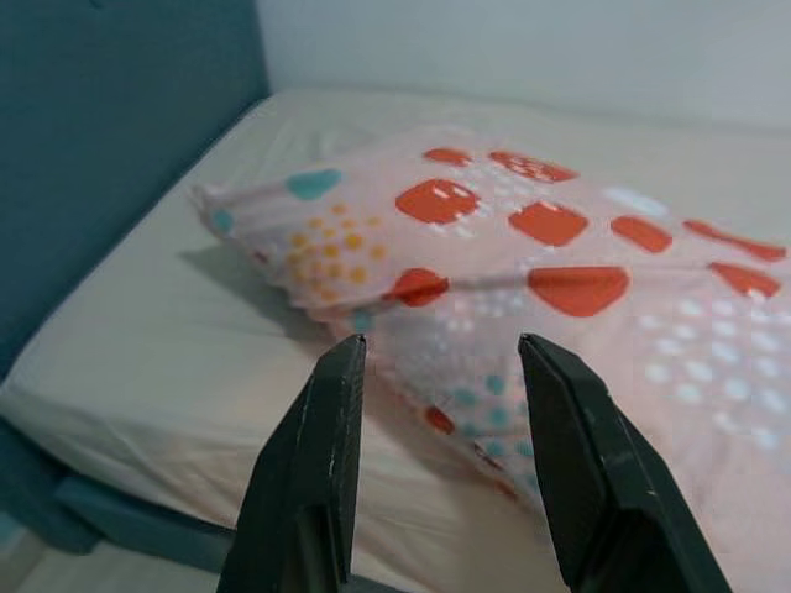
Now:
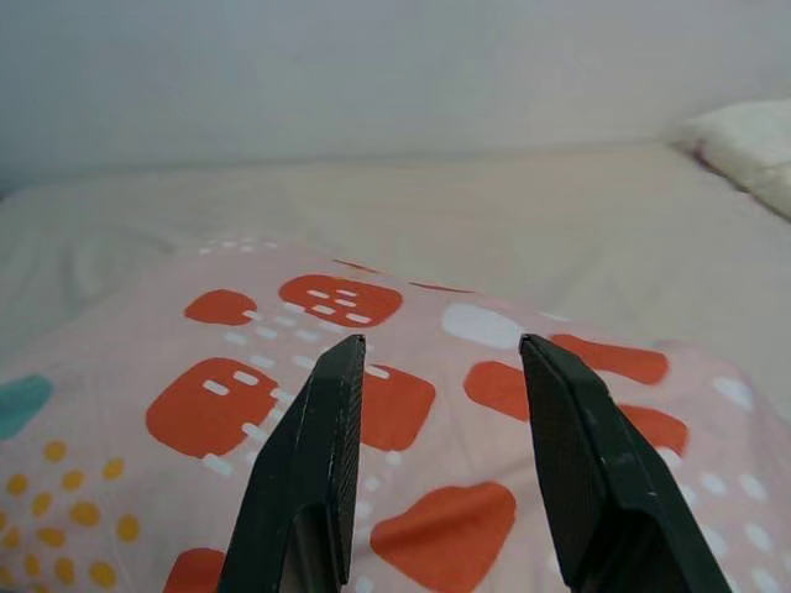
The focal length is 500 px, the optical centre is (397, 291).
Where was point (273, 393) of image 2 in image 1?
[478, 202]
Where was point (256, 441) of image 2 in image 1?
[463, 222]
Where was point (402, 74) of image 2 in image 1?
[615, 33]
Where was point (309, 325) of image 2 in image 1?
[507, 175]
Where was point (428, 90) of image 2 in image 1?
[637, 51]
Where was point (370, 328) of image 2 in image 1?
[550, 183]
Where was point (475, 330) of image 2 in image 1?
[628, 200]
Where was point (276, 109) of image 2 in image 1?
[493, 51]
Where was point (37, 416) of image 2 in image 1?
[328, 192]
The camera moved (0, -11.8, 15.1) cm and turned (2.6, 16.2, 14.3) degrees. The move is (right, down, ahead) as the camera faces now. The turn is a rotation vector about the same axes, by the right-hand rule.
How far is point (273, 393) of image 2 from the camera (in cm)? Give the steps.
In image 1: (478, 202)
Lens distortion: small
Corrected for the turn = (478, 202) rotated by (-2.6, -16.2, -14.3) degrees = (315, 226)
Disparity in y = 226 - 393 = -167 px
Pixels from centre = 226 - 291 = -65 px
Depth = (focal length · move down - pixels from centre · move ahead) / disparity = (500 · (-11.8) - (-65) · 15.1) / (-167) = (-5900 - (-981.5)) / (-167) = -4918.5 / (-167) = 29.5 cm
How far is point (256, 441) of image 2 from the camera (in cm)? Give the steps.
In image 1: (463, 222)
Lens distortion: small
Corrected for the turn = (463, 222) rotated by (-2.6, -16.2, -14.3) degrees = (306, 248)
Disparity in y = 248 - 441 = -193 px
Pixels from centre = 248 - 291 = -43 px
Depth = (focal length · move down - pixels from centre · move ahead) / disparity = (500 · (-11.8) - (-43) · 15.1) / (-193) = (-5900 - (-649.3)) / (-193) = -5250.7 / (-193) = 27.2 cm
